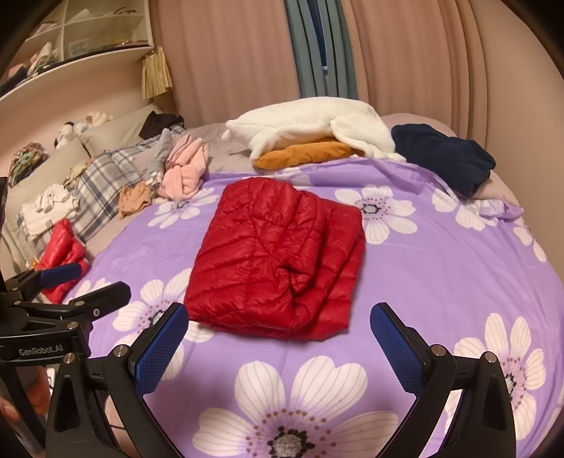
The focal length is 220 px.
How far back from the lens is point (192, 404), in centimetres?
About 20.4 centimetres
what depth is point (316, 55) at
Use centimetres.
About 87.6 centimetres
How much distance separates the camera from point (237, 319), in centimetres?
About 23.3 centimetres
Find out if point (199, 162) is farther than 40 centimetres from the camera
Yes
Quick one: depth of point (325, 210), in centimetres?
About 33.8 centimetres
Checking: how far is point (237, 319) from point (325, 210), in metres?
About 0.209 metres
